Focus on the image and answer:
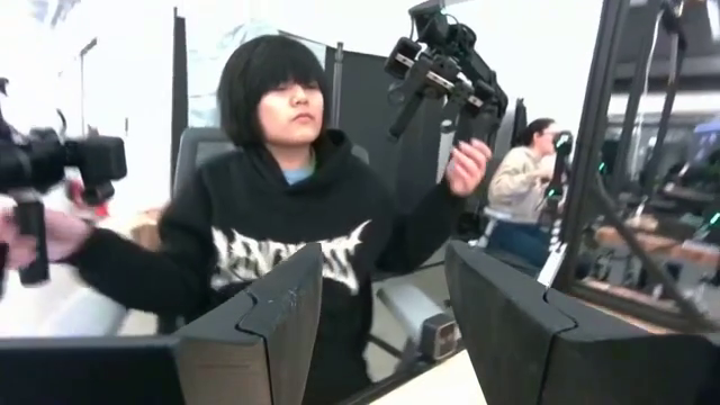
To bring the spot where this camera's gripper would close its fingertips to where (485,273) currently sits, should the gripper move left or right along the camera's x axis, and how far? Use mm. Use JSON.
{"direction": "right", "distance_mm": 18}

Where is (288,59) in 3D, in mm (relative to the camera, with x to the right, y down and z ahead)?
(-103, -208, 537)

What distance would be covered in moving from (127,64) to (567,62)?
9.375 ft

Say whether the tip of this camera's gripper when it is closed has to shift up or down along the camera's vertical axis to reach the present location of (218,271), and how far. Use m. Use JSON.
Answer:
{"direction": "down", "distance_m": 0.082}

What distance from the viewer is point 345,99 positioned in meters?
1.846

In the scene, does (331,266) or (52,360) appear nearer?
(52,360)

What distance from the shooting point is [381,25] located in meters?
2.483

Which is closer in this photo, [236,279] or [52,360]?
[52,360]

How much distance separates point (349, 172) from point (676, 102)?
2.461 meters

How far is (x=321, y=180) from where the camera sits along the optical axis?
542mm

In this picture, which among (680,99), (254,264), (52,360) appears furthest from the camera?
(680,99)

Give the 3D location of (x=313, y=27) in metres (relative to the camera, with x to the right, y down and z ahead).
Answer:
(-0.297, -1.137, 2.399)

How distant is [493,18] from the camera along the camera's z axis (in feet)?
8.967

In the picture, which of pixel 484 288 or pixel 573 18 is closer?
pixel 484 288

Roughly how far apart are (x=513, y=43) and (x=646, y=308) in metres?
2.519

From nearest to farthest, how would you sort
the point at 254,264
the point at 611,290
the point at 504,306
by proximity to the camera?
the point at 504,306
the point at 254,264
the point at 611,290

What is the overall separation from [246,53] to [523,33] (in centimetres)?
272.4

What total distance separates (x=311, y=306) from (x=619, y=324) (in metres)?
0.061

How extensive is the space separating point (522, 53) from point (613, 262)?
5.721ft

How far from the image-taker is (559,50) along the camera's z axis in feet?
8.560

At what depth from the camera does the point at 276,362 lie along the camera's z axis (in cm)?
6.4

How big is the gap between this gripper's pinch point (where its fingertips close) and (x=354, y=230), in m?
0.450

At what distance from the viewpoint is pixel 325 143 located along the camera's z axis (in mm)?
615

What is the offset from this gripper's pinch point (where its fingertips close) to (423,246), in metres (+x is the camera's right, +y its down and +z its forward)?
(0.097, 0.058, 0.503)

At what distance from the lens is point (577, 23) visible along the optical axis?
8.326 feet

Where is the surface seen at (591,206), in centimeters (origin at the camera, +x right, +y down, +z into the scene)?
(46.0, 1.1, 72.0)

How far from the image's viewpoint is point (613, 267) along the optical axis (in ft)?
5.252
